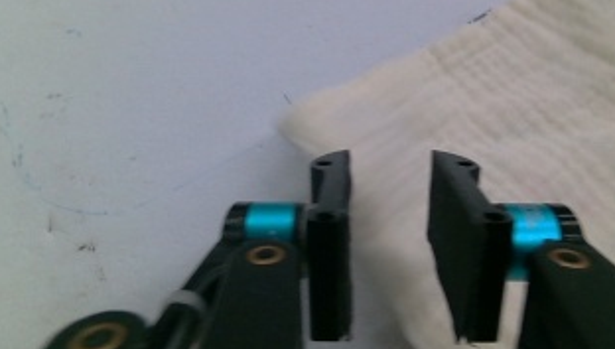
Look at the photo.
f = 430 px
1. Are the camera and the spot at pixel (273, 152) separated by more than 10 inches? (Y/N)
N.
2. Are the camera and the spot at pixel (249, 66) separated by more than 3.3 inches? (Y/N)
Y.
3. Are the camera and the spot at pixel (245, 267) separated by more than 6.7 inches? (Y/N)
N.
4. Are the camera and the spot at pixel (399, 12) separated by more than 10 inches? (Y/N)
N.
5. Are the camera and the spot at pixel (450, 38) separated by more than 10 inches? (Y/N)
N.
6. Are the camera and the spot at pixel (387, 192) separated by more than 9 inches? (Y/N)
N.
